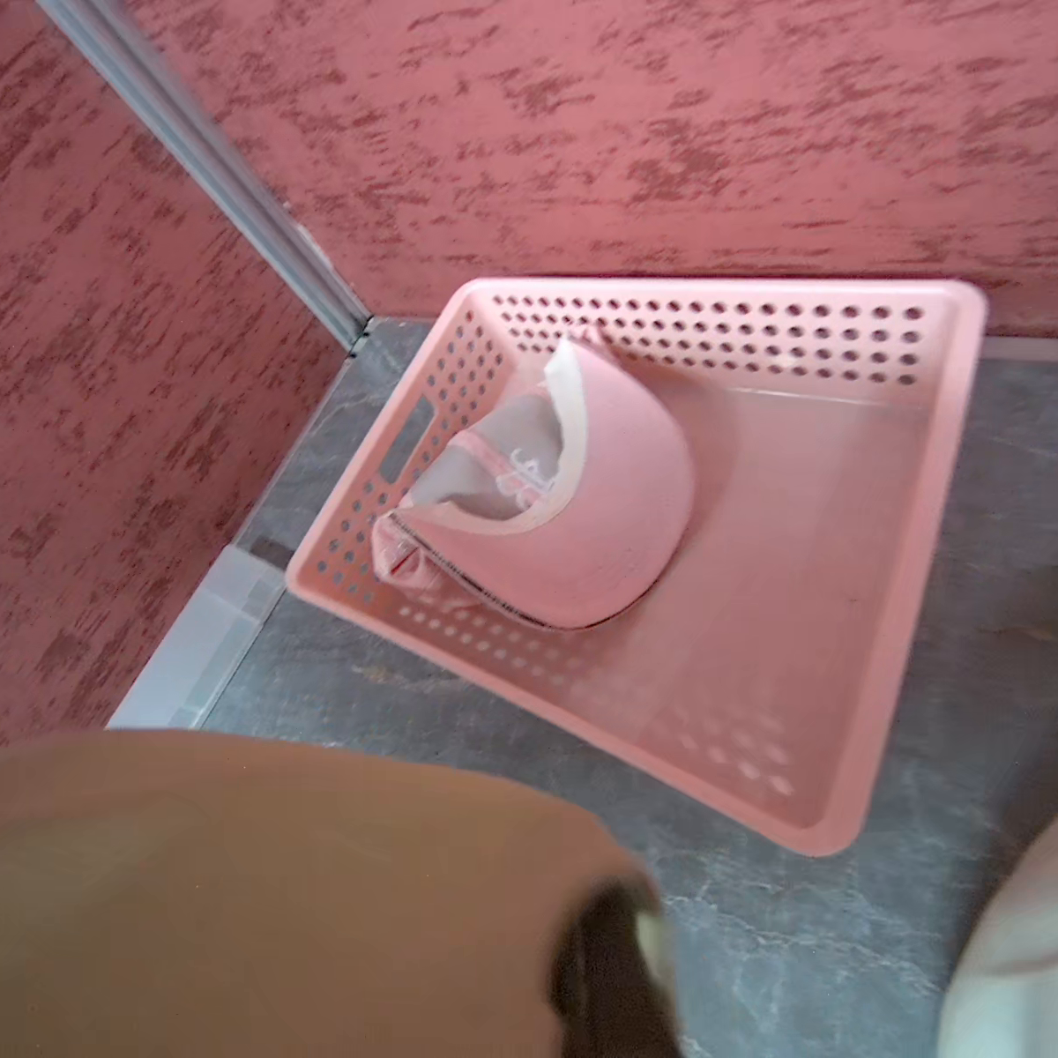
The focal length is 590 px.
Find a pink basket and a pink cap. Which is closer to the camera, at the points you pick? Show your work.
Pink basket: at (734, 685), depth ≈ 31.9 cm
Pink cap: at (564, 563), depth ≈ 37.4 cm
Comparison: 31.9 < 37.4
Answer: pink basket
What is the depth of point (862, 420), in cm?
35.7
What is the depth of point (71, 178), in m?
0.479
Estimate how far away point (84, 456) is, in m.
0.519
